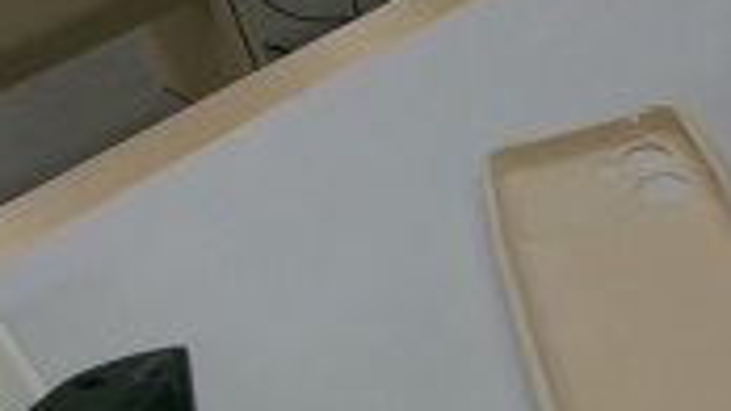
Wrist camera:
the beige phone case at [665, 299] distance from lens	10.7 inches
